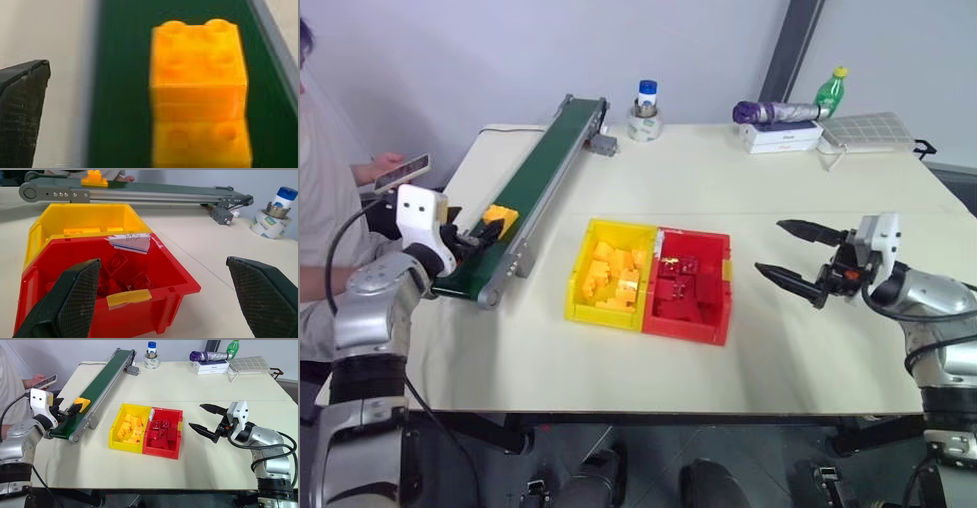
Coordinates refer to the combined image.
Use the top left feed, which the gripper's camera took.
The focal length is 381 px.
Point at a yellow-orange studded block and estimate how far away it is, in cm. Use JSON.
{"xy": [200, 72], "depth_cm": 10.6}
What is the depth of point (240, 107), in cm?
10.9
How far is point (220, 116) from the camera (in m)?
0.11
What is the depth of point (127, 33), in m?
0.18
